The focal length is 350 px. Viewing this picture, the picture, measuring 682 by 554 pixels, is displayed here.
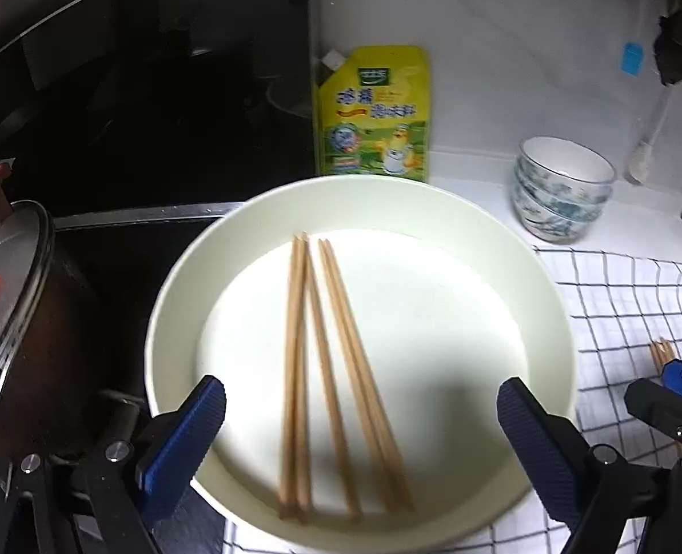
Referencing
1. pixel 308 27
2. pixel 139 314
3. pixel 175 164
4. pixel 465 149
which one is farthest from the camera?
pixel 465 149

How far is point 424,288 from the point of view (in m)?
0.294

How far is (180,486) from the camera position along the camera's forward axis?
0.238ft

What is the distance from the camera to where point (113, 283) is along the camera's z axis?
0.331m

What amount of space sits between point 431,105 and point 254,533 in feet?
1.420

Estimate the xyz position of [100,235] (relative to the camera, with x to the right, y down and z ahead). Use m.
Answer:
(-0.322, -0.056, 0.387)

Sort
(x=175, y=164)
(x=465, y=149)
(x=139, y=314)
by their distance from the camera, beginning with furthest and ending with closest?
(x=465, y=149) → (x=175, y=164) → (x=139, y=314)

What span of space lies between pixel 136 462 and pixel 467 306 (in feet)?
0.881

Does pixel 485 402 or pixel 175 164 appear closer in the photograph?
pixel 485 402

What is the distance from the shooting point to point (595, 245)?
0.364 m

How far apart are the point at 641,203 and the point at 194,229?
0.677 meters

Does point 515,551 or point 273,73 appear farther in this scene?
point 273,73

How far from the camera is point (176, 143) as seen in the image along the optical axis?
1.082 feet

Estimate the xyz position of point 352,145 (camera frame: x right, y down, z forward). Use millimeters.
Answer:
(12, -150, 381)

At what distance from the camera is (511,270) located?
267 mm

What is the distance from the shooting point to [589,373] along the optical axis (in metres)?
0.258

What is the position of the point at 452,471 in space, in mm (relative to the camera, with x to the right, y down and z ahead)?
(73, 130, 199)

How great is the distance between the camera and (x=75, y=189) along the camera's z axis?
37.4cm

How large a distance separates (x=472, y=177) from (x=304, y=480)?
0.406 metres

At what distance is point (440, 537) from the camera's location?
0.133m

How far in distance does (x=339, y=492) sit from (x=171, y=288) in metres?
0.179

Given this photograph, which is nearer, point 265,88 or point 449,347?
point 449,347

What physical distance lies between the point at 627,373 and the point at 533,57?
0.365 m
